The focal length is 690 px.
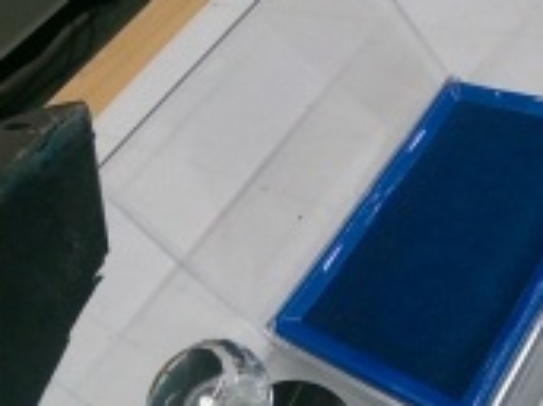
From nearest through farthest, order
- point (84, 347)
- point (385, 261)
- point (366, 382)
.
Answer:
point (366, 382)
point (385, 261)
point (84, 347)

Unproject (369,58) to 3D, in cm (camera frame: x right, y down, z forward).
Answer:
(4.1, -6.0, 28.1)

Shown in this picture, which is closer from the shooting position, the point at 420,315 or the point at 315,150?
the point at 420,315

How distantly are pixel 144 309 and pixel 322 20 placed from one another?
0.477ft

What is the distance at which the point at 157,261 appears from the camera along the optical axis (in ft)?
1.063

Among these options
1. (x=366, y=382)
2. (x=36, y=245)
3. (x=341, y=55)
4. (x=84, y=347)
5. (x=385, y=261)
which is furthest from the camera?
(x=84, y=347)

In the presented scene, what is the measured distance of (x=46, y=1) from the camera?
1753mm

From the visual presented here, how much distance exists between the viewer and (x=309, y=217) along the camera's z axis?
0.279 metres

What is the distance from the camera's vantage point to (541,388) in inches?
8.29

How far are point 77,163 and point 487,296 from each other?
0.538 ft

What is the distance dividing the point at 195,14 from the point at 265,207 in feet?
0.871

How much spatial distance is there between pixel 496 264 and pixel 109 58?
36.3 centimetres

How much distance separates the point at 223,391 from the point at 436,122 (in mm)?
158

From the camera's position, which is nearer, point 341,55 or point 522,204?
point 522,204

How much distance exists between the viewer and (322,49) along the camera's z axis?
0.267m

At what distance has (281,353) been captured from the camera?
26.2 cm

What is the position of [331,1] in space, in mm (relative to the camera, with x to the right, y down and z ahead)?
(24, -79, 267)

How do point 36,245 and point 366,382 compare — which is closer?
point 36,245

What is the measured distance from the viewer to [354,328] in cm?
23.8

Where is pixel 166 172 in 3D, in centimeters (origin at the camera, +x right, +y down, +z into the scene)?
(-3.5, -1.0, 23.6)

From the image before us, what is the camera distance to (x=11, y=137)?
92 millimetres

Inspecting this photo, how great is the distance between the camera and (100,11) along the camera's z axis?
2035 mm
